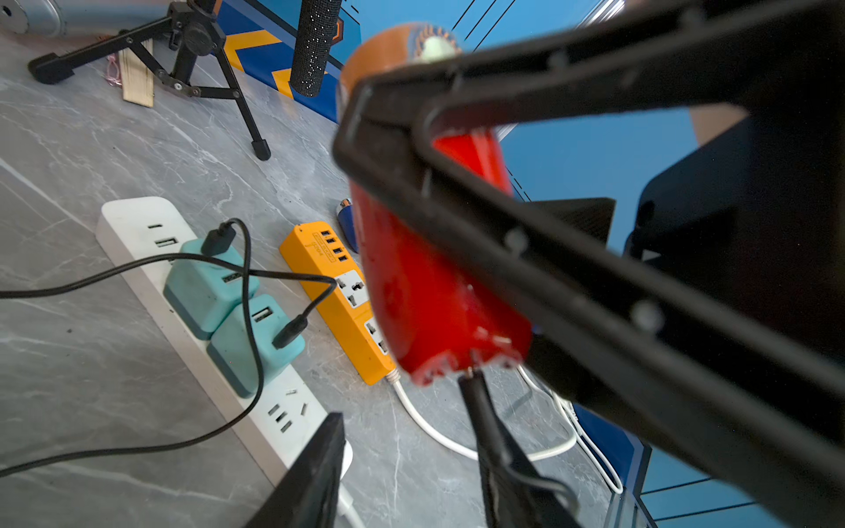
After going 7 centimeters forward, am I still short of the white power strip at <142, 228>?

yes

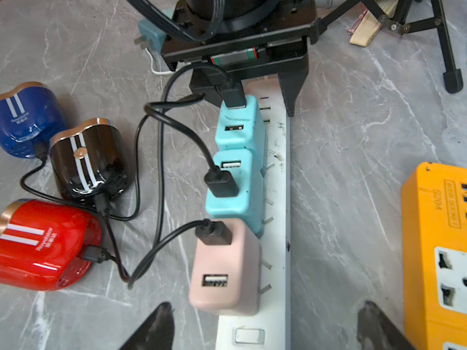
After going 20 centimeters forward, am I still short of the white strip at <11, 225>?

no

